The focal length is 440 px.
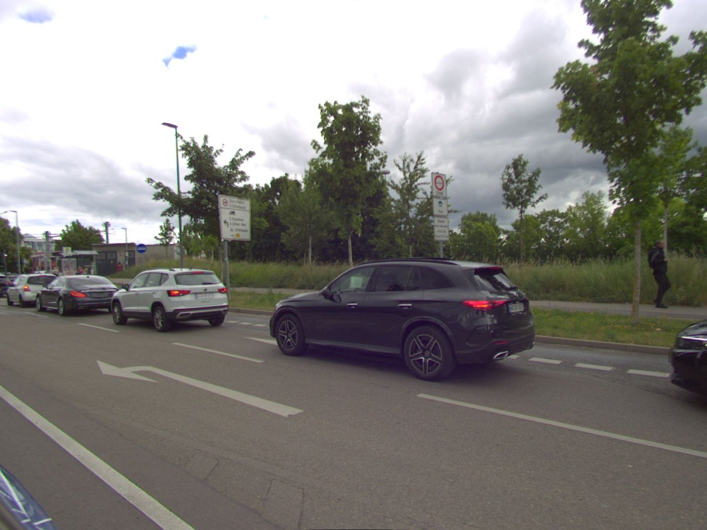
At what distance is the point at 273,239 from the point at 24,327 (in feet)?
89.1

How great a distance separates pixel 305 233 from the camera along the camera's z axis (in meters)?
29.2

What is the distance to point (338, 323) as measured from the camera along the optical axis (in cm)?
688

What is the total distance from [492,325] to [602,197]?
84015 millimetres

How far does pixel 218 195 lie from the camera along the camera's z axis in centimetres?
1998

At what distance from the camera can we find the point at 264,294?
66.9 feet

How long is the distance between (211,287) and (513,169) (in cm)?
1324

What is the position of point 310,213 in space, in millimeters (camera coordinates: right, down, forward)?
(-2324, -2771, 24184)

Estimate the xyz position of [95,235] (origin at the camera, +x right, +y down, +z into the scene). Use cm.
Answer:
(-3453, -389, 5925)

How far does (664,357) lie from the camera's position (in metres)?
7.17

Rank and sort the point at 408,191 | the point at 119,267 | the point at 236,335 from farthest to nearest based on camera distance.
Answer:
the point at 119,267, the point at 408,191, the point at 236,335

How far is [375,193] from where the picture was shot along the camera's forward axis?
14.6 m

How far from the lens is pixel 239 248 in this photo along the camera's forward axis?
48402 mm

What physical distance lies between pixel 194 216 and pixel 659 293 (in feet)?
55.7

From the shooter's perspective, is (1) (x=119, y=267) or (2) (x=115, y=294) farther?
(1) (x=119, y=267)

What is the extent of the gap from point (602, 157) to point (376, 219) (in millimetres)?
15944

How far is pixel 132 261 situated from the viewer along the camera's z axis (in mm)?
51480

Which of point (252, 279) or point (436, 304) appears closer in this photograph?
point (436, 304)

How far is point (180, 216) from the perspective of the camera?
62.7 ft

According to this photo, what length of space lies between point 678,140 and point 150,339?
1198 centimetres

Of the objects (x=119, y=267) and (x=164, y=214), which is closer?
(x=164, y=214)

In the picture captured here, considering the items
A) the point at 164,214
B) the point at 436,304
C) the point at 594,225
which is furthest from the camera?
the point at 594,225

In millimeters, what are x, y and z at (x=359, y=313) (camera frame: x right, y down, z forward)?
(91, 729, 6764)
